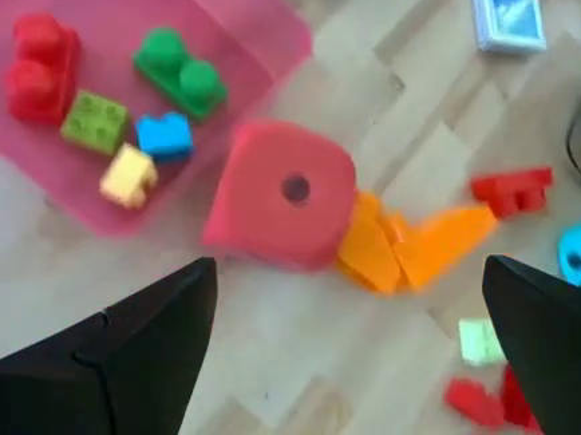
Quick check: the yellow brick @ x=130, y=176 wider than 1 cm?
[A] No [B] Yes
B
narrower than 7 cm, the small blue brick @ x=166, y=131?
[A] No [B] Yes
B
Tell me the distance between the camera and the yellow brick @ x=130, y=176.
[A] 55 cm [B] 38 cm [C] 27 cm
C
